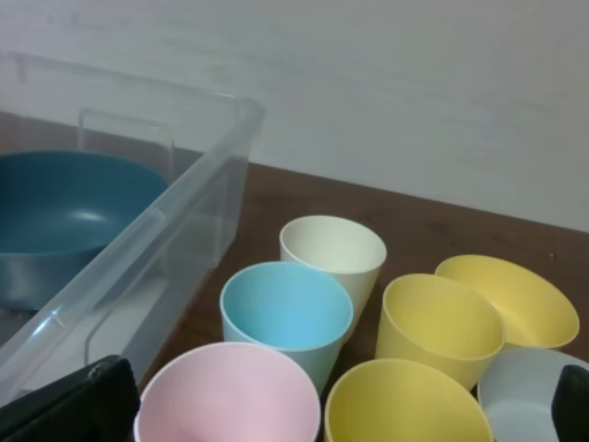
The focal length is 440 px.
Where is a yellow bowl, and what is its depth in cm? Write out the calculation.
Location: (538, 313)
Edge pixels: (470, 255), (561, 345)
Apparent size = √((561 - 470)² + (345 - 255)²) = 128 px
Physical size ≈ 10.6 cm
Depth = focal length · physical size / apparent size = 440 · 10.6 / 128 = 36.4 cm
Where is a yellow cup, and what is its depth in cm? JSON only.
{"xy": [406, 423], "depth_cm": 23.9}
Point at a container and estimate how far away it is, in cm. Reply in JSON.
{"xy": [2, 103], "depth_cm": 41.0}
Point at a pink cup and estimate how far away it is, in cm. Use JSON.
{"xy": [227, 422], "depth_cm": 23.7}
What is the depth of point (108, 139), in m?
0.423
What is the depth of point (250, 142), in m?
0.366
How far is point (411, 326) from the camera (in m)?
0.313
